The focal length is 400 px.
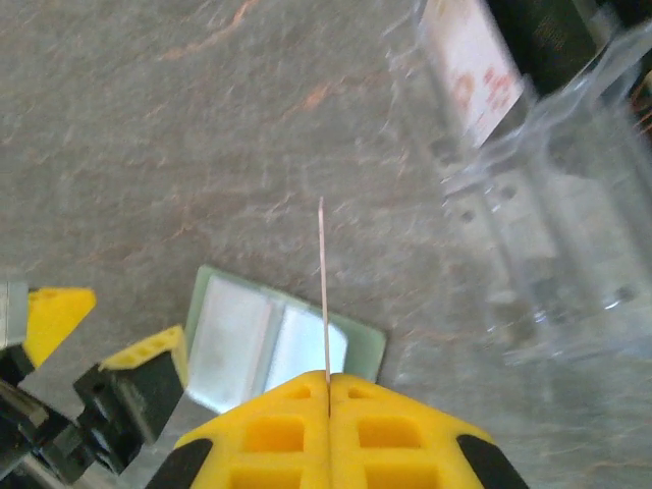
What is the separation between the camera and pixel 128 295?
0.362 meters

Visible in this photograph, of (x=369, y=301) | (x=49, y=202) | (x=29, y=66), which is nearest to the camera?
(x=369, y=301)

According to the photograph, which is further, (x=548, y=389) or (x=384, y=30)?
(x=384, y=30)

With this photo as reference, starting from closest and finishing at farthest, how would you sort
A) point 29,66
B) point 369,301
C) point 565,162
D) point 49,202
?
point 565,162 → point 369,301 → point 49,202 → point 29,66

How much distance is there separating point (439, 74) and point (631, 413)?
0.211 metres

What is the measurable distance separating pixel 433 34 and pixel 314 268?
0.161m

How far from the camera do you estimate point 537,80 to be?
15.8cm

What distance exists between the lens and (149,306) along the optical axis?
13.73 inches

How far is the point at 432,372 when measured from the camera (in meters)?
0.236

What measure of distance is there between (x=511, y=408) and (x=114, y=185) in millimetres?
381

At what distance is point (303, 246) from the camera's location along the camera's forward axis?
283mm

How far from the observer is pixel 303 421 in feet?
0.229

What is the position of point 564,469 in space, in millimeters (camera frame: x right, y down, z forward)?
(120, 117, 202)

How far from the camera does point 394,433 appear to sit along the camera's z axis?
7.2 centimetres

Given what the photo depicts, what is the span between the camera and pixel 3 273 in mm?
465

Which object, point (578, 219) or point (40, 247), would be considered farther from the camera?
point (40, 247)

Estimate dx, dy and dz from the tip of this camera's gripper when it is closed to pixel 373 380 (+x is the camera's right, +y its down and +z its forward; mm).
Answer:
(27, 53, 158)

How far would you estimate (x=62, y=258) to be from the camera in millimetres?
414

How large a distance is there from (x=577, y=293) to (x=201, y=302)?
26.1 cm

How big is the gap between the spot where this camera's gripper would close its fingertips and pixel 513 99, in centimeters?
14.3

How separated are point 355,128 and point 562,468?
0.230 m

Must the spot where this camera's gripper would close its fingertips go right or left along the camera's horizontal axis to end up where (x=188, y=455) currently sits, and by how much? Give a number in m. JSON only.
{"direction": "left", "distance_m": 0.022}

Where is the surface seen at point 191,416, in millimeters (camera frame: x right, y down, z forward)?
(-111, 140, 317)

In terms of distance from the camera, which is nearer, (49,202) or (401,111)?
(401,111)

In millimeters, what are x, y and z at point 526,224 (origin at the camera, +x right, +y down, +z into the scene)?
(109, -9, 219)

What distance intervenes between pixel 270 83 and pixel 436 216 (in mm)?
169

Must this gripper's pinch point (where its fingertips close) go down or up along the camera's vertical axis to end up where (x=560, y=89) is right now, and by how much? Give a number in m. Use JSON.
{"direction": "up", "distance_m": 0.094}
